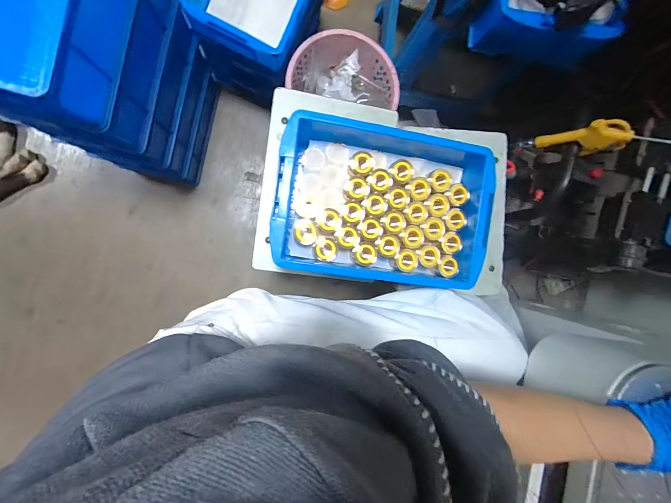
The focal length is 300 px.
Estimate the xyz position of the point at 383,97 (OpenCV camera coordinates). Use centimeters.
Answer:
(13.2, -42.5, 82.1)

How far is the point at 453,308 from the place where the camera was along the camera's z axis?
476mm

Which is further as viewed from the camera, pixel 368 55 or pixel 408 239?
pixel 368 55

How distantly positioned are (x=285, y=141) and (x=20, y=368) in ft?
3.537

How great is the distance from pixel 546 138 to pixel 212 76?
2.980 ft

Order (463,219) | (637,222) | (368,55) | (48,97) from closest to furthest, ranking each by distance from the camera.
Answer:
1. (48,97)
2. (463,219)
3. (637,222)
4. (368,55)

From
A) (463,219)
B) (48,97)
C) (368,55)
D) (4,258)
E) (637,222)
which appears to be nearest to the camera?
(48,97)

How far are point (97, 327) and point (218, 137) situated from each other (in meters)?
0.689

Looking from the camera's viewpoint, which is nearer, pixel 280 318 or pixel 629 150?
pixel 280 318

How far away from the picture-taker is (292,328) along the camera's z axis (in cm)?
42.2

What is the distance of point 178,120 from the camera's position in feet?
2.362

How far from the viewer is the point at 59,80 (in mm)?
384

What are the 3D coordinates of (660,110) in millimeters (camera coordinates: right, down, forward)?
(655, -284, 601)

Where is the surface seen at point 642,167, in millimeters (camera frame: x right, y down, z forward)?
(635, -174, 616)

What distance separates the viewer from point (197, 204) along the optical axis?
3.103ft

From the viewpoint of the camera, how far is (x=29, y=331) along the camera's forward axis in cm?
89.0

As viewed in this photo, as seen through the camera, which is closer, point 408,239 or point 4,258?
point 408,239

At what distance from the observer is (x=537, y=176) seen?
0.731 m

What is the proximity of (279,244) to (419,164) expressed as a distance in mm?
300

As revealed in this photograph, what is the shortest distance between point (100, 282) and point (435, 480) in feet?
3.657

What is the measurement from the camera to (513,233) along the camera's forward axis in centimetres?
89.0

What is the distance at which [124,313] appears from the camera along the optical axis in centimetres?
91.0

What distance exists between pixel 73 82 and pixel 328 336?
490mm
